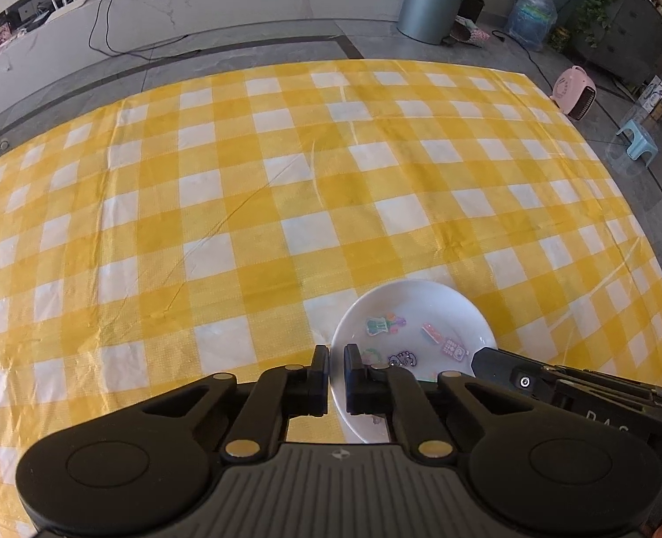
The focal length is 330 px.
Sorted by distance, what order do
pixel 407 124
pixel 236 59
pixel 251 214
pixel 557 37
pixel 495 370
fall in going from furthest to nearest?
pixel 557 37
pixel 236 59
pixel 407 124
pixel 251 214
pixel 495 370

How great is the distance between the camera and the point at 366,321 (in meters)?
0.17

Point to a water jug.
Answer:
(532, 20)

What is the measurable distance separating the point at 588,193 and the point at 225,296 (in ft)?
1.17

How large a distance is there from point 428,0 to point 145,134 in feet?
4.50

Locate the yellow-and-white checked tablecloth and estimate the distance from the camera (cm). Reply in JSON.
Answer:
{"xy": [259, 210], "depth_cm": 20.4}

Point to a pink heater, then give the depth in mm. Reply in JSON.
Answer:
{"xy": [574, 93], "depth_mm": 975}

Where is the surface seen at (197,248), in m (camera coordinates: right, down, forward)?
(-0.081, -0.013, 0.188)

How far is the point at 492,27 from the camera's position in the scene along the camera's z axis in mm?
1469

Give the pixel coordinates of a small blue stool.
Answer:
(637, 141)

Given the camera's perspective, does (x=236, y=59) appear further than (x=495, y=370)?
Yes

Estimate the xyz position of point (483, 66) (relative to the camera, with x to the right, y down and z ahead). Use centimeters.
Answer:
(67.2, -91.3, 115.0)

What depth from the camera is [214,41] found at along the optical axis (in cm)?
100.0

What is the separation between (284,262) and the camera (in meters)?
0.19

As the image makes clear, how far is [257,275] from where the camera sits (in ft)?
0.61

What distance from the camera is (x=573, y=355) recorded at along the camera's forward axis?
0.18 m

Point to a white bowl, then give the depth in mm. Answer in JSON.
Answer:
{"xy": [411, 328], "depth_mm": 174}

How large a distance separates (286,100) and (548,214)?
0.25m

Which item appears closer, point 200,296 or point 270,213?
point 200,296

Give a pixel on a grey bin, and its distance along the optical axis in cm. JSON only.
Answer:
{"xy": [431, 9], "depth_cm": 101.1}

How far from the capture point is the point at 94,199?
19.5cm

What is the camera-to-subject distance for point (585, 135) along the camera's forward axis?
1064 millimetres

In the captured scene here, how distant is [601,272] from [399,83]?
0.27m
